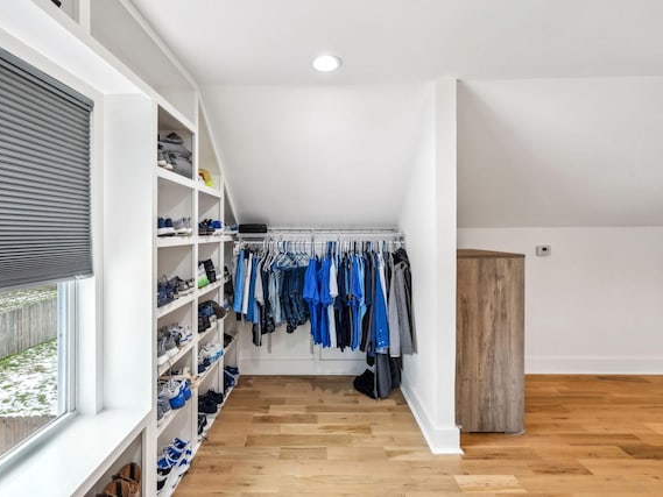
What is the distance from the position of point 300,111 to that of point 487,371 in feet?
7.39

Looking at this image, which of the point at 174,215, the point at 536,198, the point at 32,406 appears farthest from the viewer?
the point at 536,198

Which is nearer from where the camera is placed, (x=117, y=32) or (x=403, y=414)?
(x=117, y=32)

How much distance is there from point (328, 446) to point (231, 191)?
2.16m

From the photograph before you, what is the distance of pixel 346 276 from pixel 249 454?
1.45 metres

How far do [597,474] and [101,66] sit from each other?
10.5 feet

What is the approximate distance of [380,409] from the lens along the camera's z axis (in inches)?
101

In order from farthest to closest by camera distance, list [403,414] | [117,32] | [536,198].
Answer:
[536,198], [403,414], [117,32]

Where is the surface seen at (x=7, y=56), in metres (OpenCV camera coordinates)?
(-1.05, -0.62, 1.03)

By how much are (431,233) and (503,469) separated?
1457 mm

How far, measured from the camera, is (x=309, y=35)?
1.64 meters

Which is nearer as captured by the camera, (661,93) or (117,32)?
(117,32)

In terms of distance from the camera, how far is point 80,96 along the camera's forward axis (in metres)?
1.34

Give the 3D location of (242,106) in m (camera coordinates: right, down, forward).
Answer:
(-0.64, -1.02, 2.30)

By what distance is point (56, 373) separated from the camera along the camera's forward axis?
1.38 metres

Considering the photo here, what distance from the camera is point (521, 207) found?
3.01 metres

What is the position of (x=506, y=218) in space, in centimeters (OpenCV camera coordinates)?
(169, -29, 314)

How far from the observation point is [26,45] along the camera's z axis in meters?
1.09

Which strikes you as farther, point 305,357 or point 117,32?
point 305,357

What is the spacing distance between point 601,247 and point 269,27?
3.61m

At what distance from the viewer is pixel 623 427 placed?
2307mm

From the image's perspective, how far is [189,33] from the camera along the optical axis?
1.62 m

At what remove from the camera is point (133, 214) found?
4.82 feet
